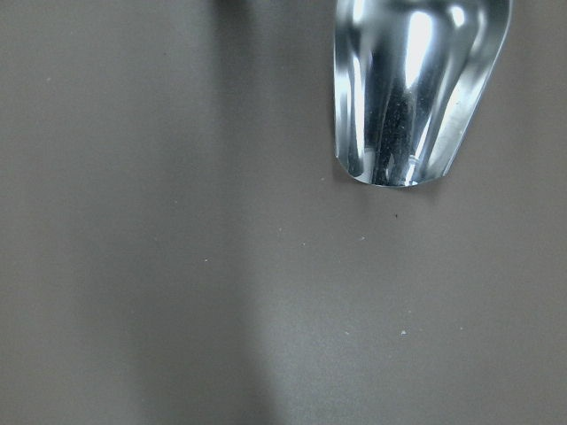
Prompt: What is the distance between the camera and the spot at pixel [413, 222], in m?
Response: Approximately 0.276 metres.

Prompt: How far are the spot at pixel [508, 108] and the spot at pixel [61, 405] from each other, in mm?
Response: Approximately 366 millimetres.

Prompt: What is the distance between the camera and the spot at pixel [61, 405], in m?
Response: Approximately 0.285 metres.

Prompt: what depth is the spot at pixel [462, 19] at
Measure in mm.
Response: Approximately 233 millimetres.

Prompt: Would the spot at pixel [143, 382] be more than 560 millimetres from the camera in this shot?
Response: No.

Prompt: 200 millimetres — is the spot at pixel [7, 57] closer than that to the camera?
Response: No.

